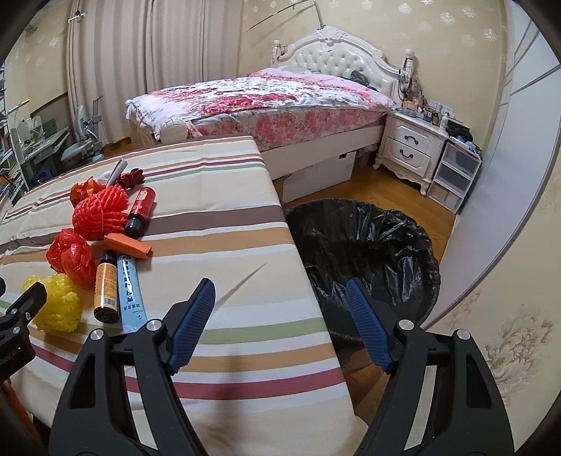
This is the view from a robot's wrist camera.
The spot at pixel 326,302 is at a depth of 34 cm.
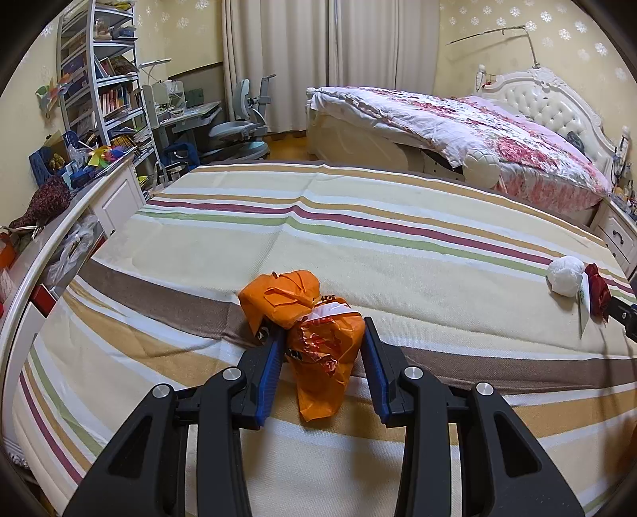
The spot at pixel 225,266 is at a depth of 18 cm.
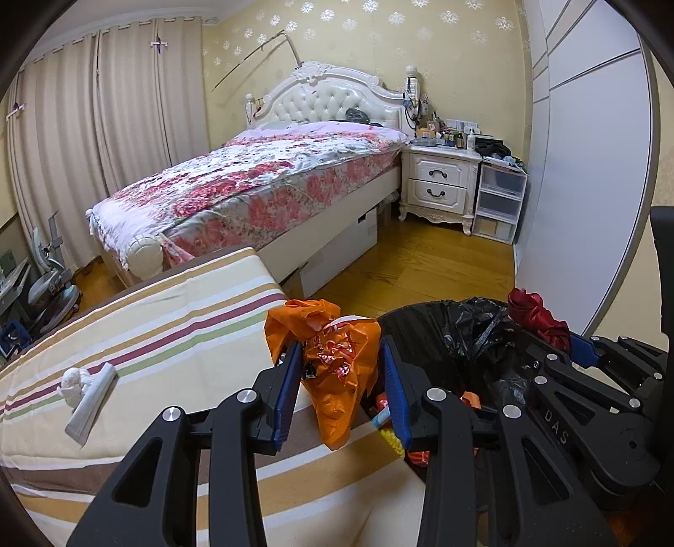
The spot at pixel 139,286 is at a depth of 29 cm.
